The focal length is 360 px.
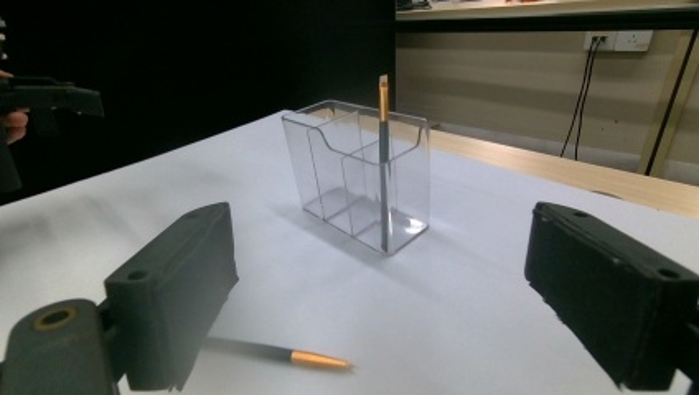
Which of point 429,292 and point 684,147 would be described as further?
point 684,147

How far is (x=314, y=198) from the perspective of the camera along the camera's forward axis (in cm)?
34.5

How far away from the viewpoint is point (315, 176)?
325 millimetres

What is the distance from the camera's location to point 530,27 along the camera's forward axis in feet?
3.078

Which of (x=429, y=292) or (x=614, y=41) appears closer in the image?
(x=429, y=292)

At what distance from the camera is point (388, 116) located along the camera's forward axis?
0.992ft

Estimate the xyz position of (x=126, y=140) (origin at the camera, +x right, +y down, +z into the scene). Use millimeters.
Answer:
(-518, -130, 827)

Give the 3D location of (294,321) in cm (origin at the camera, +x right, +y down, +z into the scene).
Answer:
(-3.8, 8.7, 24.8)

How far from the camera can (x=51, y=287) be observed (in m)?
0.313

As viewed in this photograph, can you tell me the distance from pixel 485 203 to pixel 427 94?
1447 millimetres

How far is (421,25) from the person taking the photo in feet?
3.837

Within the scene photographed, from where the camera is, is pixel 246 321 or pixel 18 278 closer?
pixel 246 321

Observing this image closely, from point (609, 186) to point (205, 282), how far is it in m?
0.420

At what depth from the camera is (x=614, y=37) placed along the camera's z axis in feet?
3.587

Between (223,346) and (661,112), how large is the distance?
142.6cm

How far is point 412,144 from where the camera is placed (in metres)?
0.294

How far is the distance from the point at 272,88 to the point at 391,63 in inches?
21.84

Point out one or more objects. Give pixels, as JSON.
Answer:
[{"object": "clear plastic holder", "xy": [360, 173]}]
